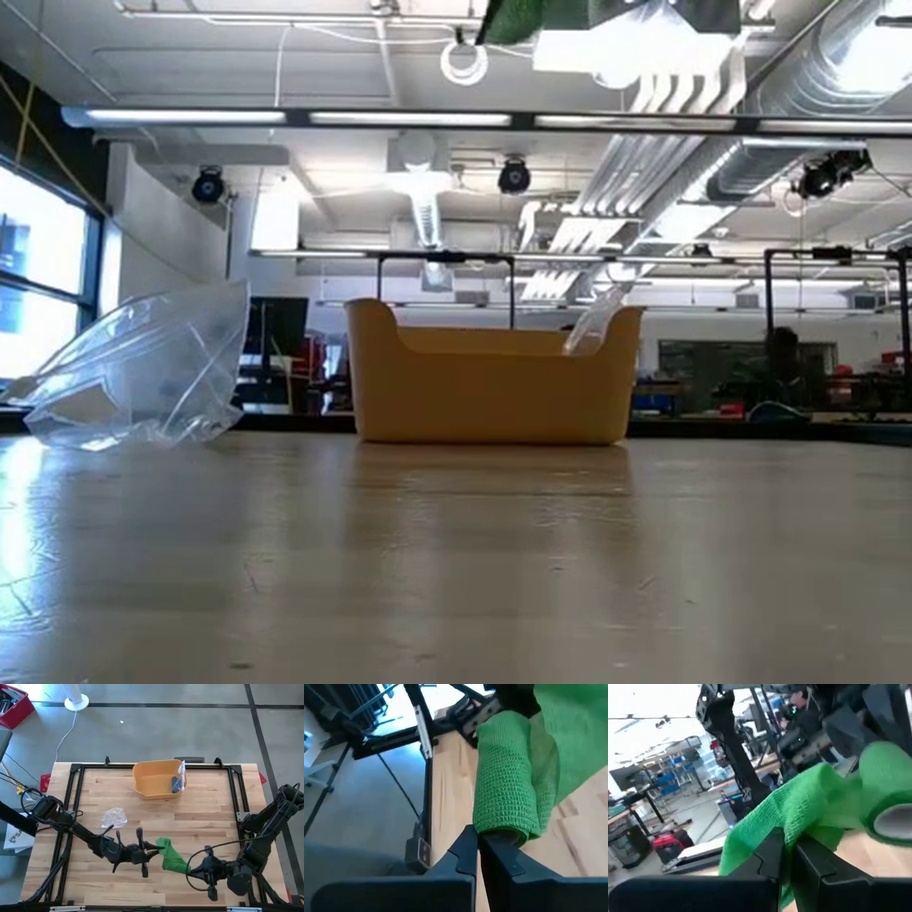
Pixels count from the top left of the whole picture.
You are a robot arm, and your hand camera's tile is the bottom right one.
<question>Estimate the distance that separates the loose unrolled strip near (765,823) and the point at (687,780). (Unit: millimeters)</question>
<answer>5177 mm</answer>
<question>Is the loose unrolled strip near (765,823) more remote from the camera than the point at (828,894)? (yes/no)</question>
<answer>yes</answer>
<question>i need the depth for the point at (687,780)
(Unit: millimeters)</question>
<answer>4986 mm</answer>
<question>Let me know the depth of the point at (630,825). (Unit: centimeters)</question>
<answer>348.4 cm</answer>
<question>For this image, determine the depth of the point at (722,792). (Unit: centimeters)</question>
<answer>252.8 cm</answer>
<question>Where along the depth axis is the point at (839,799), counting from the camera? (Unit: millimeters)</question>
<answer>105 mm</answer>
